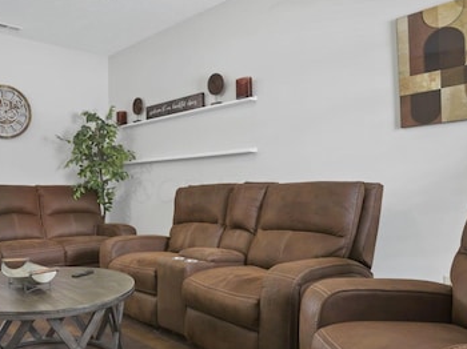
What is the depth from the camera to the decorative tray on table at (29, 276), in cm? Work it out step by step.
Opposite edges: (0, 263), (52, 281)
Real size parallel to the image plane ≈ 28.2 cm
Size in the image = √((52 - 0)² + (281 - 263)²) = 55 px
Focal length ≈ 410 px
Distance from the camera = focal length · real size / size in the image = 410 · 28.2 / 55 = 210.2 cm
